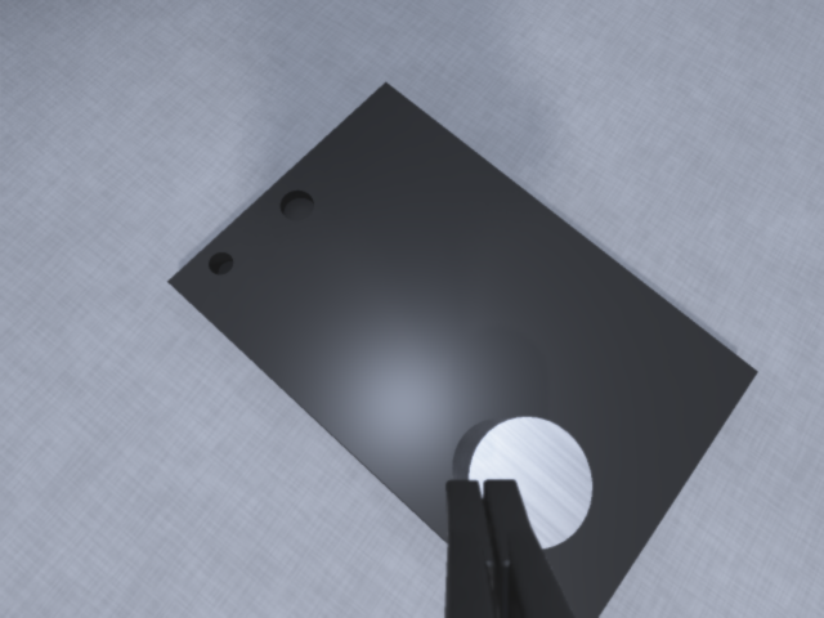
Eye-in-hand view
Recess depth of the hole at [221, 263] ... 0.010 m
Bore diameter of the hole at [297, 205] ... 0.013 m
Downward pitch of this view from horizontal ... 75 deg
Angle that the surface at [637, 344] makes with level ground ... 0 deg
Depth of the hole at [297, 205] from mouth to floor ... 0.007 m
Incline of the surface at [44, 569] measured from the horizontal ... 0 deg
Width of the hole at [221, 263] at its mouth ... 0.009 m
